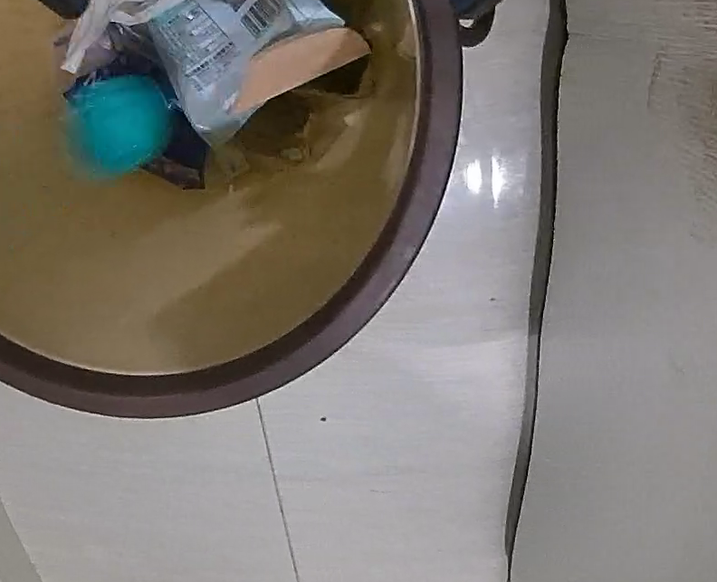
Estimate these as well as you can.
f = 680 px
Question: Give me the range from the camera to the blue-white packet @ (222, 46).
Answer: 35.9cm.

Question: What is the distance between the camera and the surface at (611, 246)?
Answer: 33.8cm.

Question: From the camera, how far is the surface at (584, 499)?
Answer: 39.0cm.

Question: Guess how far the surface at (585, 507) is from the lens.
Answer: 38.9cm.

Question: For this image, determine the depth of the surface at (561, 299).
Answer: 43.0cm.

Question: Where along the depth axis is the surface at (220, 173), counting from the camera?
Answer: 42.4cm.

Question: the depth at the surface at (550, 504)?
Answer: 46.9cm.

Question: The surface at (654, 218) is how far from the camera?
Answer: 28.4cm.

